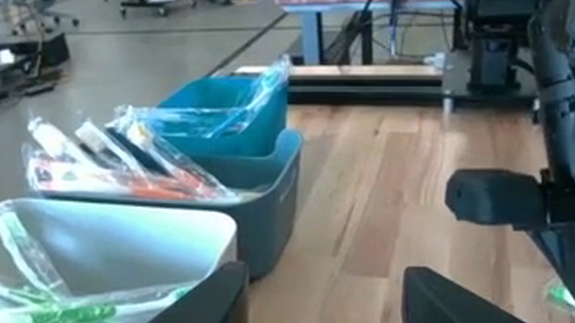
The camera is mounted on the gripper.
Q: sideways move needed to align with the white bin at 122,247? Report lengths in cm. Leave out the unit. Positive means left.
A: 12.3
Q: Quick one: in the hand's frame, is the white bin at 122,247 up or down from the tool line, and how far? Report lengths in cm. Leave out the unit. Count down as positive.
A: 11.7
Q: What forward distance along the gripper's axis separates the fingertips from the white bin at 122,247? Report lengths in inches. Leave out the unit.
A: 11.0
